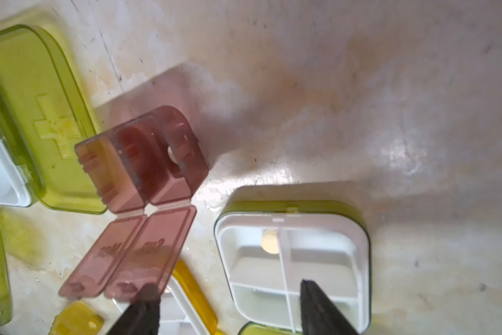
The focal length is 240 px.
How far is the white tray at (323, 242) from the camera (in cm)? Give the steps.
Real size ≈ 6.7 cm
Opposite edges: (225, 271), (368, 273)
Size in pixels = √((368 − 225)² + (273 − 271)²) = 143 px
Depth = focal length × real size ÷ size in pixels = 240 × 6.7 ÷ 143 = 11.2 cm
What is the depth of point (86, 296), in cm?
9.1
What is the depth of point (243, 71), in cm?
10.0
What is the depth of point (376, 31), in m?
0.08
